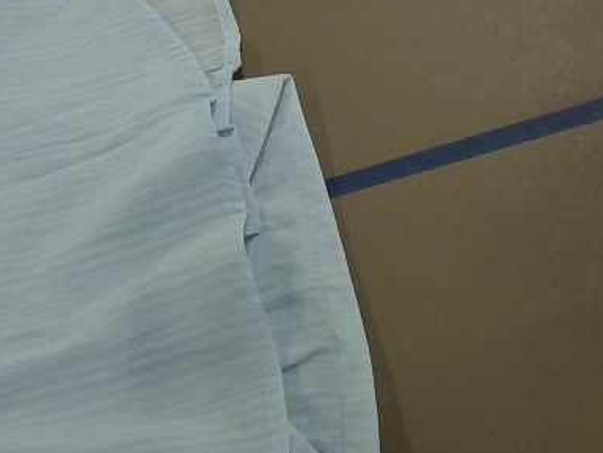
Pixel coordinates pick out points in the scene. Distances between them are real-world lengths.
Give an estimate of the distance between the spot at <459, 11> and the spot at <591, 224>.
0.123 m or so.
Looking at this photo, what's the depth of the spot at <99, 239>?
That's 0.341 m.
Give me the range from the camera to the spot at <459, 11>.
It's roughly 0.340 m from the lens.
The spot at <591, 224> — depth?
It's about 0.280 m away.
